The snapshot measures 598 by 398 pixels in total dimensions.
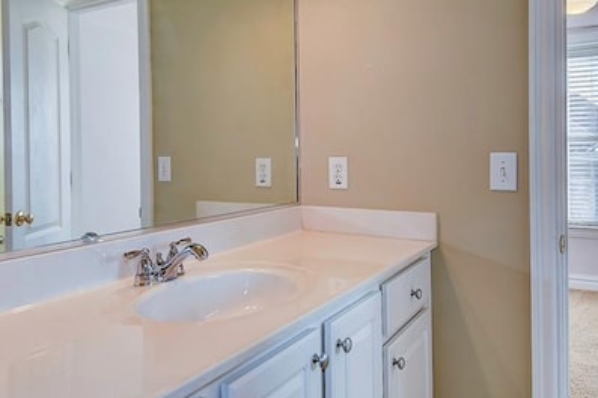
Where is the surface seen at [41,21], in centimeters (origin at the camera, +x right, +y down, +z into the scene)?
(-68, -47, 128)

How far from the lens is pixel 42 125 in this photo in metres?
1.32

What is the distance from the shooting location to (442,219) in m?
1.77

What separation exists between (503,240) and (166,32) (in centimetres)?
134

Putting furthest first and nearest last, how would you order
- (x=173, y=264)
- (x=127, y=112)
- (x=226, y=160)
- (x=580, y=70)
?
1. (x=580, y=70)
2. (x=226, y=160)
3. (x=127, y=112)
4. (x=173, y=264)

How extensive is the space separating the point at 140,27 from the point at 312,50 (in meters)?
0.68

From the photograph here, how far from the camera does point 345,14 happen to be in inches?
74.5

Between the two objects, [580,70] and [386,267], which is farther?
[580,70]

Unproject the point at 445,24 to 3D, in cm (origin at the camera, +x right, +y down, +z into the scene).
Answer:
(50, -60, 170)

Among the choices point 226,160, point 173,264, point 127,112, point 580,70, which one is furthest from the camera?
point 580,70

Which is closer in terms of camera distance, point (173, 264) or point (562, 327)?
point (173, 264)

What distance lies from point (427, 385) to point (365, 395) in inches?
19.9

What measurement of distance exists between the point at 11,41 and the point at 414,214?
136cm

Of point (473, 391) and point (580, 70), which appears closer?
point (473, 391)

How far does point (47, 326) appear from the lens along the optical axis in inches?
38.7

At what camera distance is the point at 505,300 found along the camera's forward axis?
169 centimetres

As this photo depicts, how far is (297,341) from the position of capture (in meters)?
1.05

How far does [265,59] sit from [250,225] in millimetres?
696

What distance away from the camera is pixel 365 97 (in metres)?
1.88

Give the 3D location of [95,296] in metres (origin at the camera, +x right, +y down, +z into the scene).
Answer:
(-0.47, 0.22, 1.19)

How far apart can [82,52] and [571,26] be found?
13.7ft

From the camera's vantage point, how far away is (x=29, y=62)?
1269 mm

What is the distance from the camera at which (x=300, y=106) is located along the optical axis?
204 cm
